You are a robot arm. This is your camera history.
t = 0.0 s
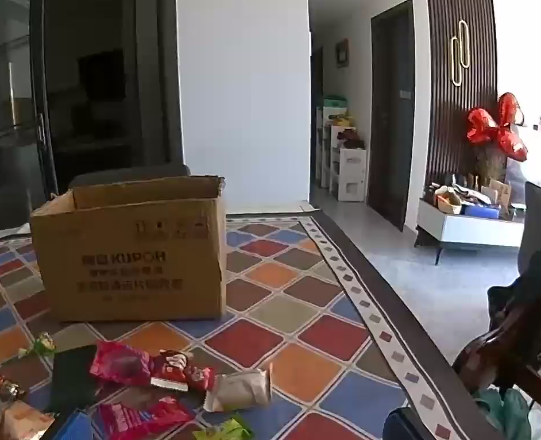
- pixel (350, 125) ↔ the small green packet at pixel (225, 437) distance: 163.4 inches
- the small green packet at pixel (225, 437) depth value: 9.0 inches
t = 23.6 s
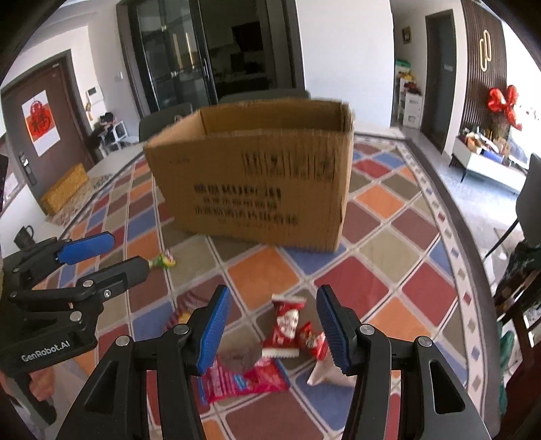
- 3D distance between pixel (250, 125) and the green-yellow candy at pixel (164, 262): 9.2 inches
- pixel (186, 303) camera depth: 8.4 inches
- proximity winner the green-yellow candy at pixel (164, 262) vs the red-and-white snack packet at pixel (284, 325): The red-and-white snack packet
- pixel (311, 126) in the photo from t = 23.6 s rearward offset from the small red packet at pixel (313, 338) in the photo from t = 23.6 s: 3.9 inches
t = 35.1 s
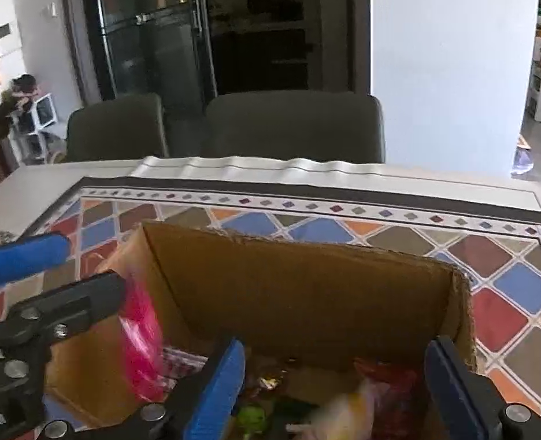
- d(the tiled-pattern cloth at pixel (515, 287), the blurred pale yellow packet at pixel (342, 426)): 10.6 inches
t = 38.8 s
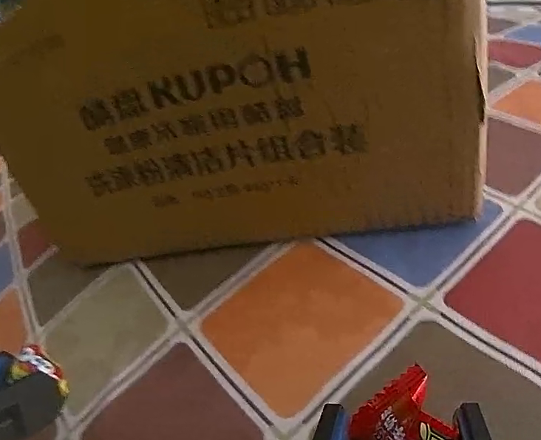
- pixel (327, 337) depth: 6.7 inches
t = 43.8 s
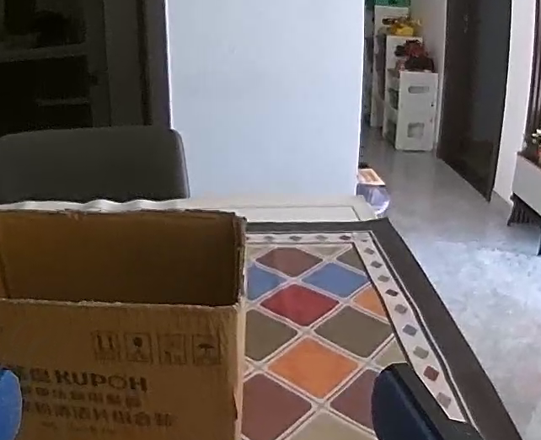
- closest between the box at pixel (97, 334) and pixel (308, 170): The box at pixel (97, 334)
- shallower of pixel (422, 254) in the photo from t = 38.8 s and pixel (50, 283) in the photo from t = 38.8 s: Pixel (422, 254) in the photo from t = 38.8 s
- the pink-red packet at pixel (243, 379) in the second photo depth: 5.8 inches
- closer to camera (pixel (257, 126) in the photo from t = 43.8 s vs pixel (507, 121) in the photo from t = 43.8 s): Pixel (257, 126) in the photo from t = 43.8 s
